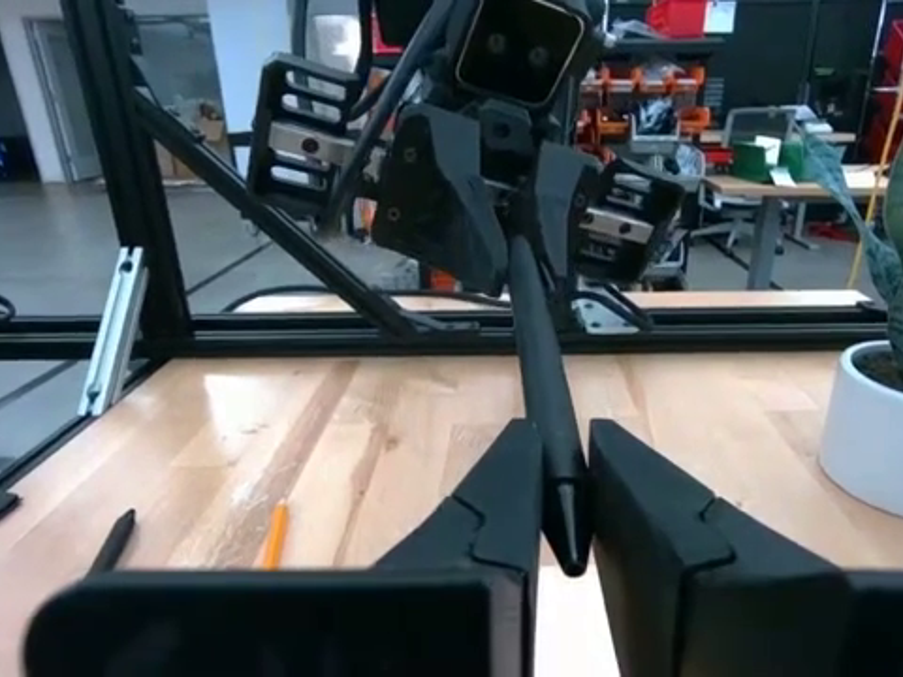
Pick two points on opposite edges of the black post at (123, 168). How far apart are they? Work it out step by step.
True size: about 4.2 cm
Edges: (104, 174), (155, 161)
Size in pixels = sqrt((155 - 104)^2 + (174 - 161)^2) = 53 px
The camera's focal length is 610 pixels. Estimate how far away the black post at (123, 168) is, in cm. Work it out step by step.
Distance = focal length * true size / size in pixels = 610 * 4.2 / 53 = 48.3 cm
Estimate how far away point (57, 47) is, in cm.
478.2
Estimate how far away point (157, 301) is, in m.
0.546
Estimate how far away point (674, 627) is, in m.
0.062
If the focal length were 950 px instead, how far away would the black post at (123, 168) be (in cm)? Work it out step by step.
Distance = focal length * true size / size in pixels = 950 * 4.2 / 53 = 75.3 cm
